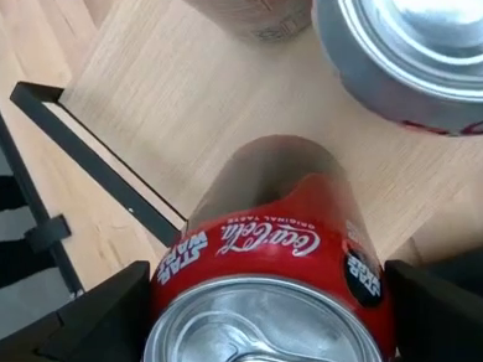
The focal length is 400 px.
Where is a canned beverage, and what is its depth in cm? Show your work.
Location: (269, 352)
Opposite edges: (151, 282), (383, 282)
Size in pixels = 383 - 151 = 232 px
Physical size ≈ 5.3 cm
Depth = focal length * physical size / size in pixels = 400 * 5.3 / 232 = 9.1 cm
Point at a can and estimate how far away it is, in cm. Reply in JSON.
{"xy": [260, 10], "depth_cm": 14.7}
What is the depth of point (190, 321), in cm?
8.3
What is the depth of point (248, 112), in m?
0.205
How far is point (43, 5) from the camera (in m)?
0.390
